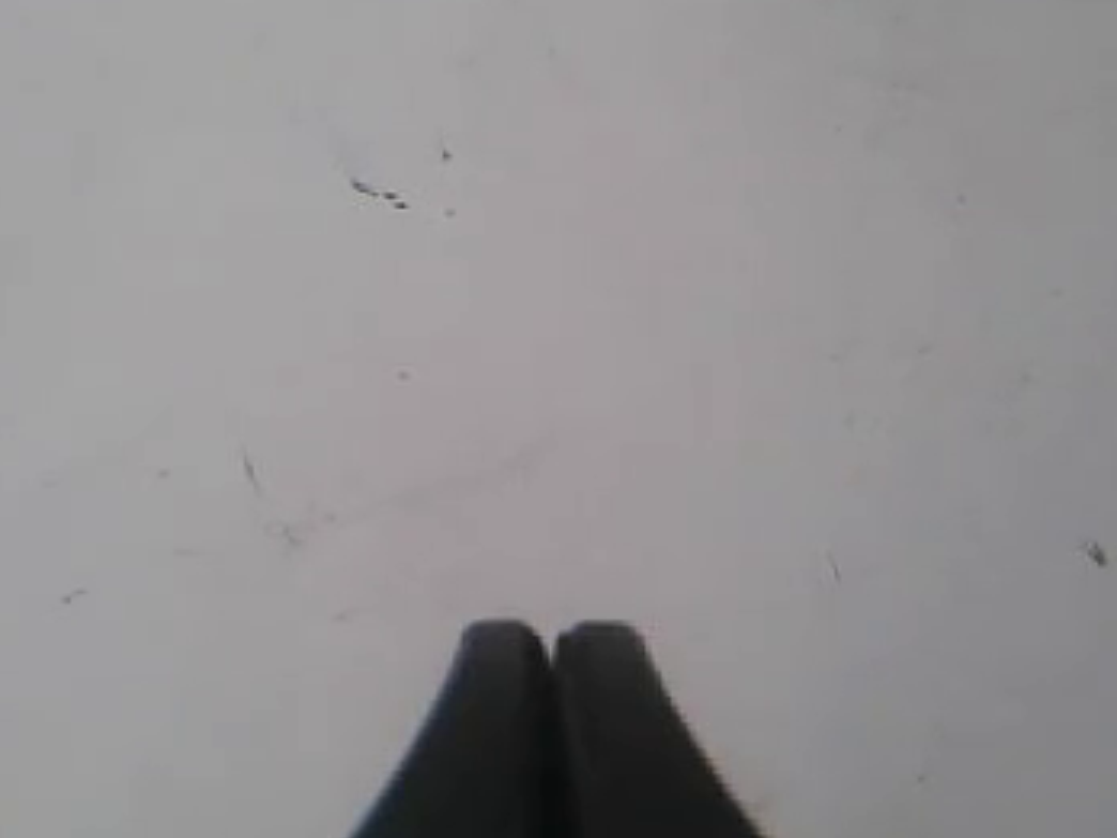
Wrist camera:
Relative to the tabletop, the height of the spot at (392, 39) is 0 cm.
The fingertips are 10 cm off the tabletop.
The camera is 21 cm above the tabletop.
